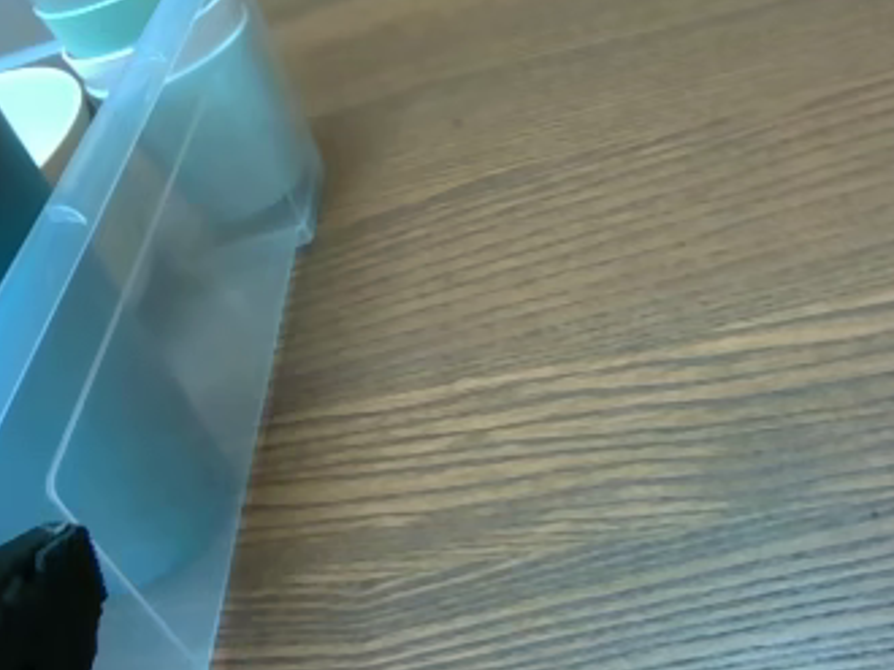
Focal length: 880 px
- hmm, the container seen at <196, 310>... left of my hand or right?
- left
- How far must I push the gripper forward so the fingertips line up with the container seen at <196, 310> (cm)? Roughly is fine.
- 19 cm
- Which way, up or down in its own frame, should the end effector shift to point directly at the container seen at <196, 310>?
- down
